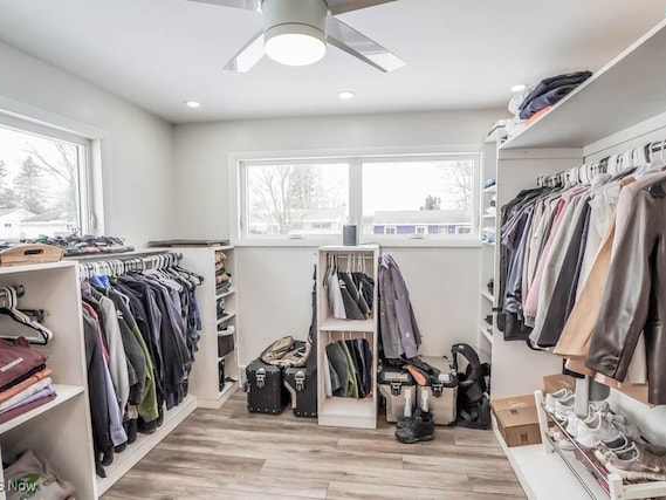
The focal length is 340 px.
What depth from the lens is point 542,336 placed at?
1313 millimetres

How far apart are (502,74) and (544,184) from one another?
2.42 feet

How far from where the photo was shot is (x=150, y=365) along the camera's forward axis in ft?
6.54

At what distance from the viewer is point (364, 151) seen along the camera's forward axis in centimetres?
285

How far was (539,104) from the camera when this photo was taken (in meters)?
1.63

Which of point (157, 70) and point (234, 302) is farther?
point (234, 302)

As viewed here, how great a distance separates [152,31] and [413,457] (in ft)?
9.06

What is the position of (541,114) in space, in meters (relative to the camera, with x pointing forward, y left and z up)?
(1.62, -1.03, 0.67)

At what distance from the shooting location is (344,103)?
2.59 metres

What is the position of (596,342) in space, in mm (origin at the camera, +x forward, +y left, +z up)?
(969, -785, -275)

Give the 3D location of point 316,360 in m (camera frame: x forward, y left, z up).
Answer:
(2.49, 0.12, -0.81)

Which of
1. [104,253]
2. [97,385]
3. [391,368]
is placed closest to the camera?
[97,385]

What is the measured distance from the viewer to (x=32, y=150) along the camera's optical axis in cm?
210

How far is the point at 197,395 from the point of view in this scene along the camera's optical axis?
108 inches

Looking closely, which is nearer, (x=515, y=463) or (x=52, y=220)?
(x=515, y=463)

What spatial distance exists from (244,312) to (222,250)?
1.99 ft

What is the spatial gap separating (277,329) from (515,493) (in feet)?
6.78

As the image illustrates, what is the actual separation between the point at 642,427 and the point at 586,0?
2.00 metres

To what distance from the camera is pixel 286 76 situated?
215cm

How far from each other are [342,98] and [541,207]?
157 cm

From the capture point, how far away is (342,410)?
248cm

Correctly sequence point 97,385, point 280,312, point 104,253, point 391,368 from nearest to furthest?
point 97,385, point 104,253, point 391,368, point 280,312
